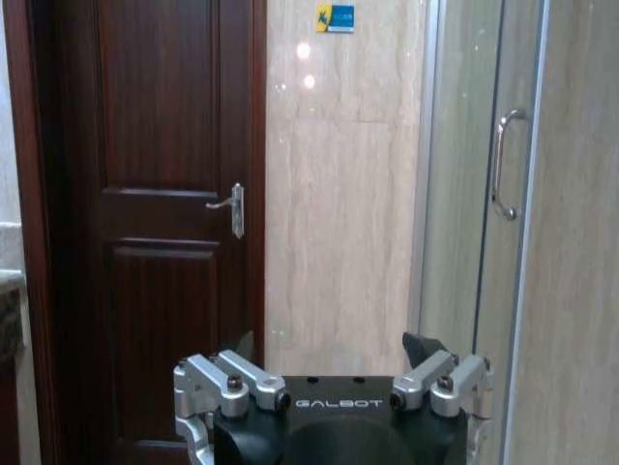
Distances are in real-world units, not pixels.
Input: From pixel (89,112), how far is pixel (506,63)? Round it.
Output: 52 inches.
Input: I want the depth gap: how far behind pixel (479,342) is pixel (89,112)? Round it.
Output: 15 inches.
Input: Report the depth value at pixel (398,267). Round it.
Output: 44 inches.
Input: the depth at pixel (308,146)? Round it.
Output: 42 inches.
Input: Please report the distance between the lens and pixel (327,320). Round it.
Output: 44 inches.
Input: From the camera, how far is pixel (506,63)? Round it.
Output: 28 inches.
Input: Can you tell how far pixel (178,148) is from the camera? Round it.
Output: 45 inches.
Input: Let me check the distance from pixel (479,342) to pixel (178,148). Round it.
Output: 42 inches.
